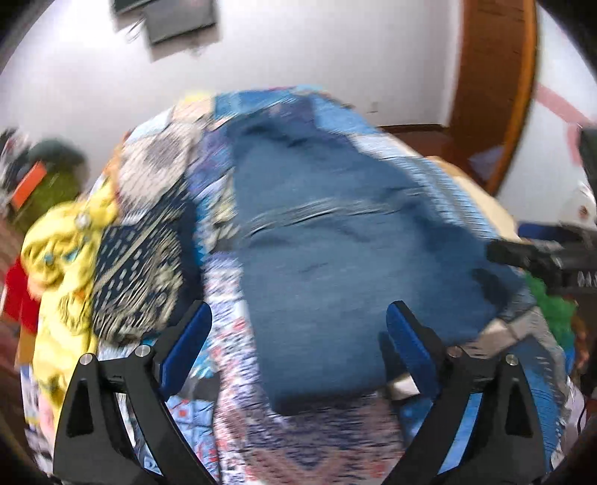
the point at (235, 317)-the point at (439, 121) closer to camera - the point at (235, 317)
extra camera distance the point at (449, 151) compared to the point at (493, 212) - 1.208 m
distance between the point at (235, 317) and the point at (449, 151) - 2.020 m
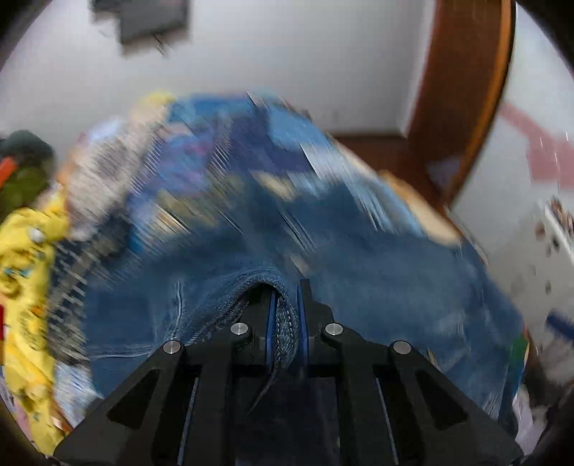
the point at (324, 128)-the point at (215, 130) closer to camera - the point at (215, 130)
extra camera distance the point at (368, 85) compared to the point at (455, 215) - 0.382 m
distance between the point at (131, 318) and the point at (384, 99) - 2.125 m
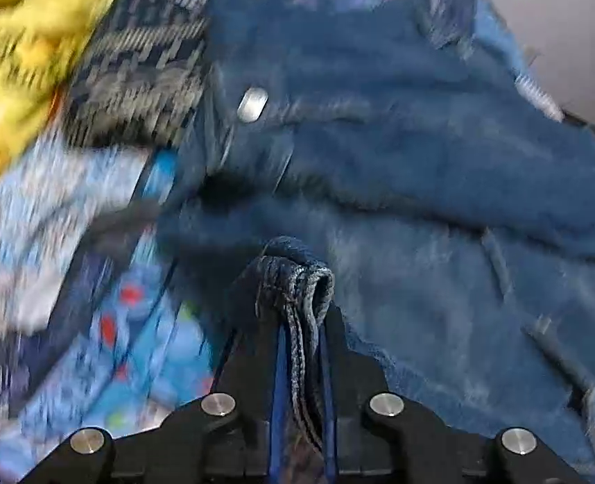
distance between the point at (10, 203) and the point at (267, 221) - 0.191 m
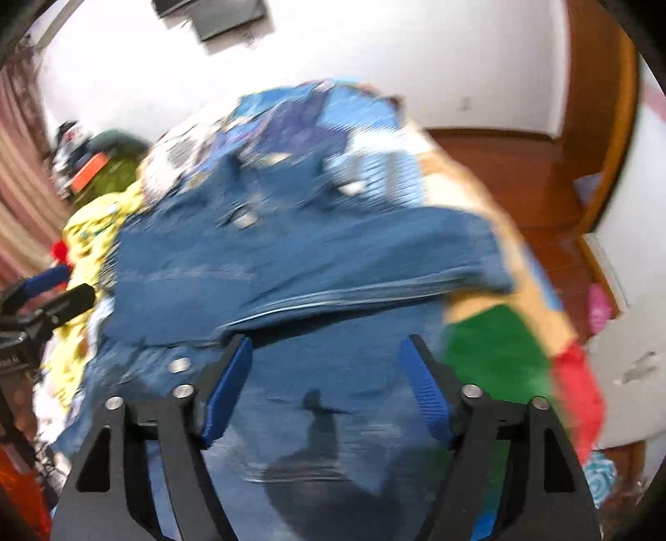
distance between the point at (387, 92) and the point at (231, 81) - 0.903 m
